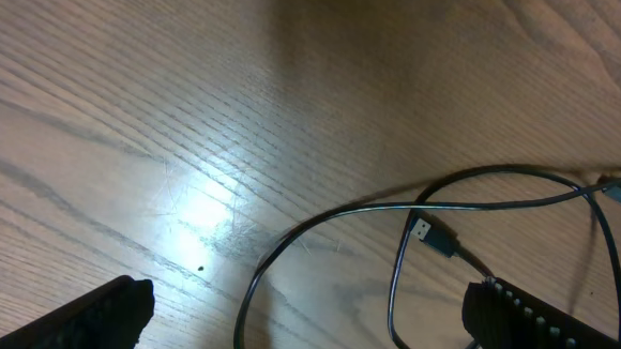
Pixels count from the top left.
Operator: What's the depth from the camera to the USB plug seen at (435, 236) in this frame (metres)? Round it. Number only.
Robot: 0.25
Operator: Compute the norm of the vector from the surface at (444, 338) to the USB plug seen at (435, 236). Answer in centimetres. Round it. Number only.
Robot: 10
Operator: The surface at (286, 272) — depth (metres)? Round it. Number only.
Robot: 0.26
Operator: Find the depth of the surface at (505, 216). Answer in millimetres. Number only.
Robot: 253
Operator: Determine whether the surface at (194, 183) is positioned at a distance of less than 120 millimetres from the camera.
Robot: No
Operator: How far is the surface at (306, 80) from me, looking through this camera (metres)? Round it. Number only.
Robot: 0.22
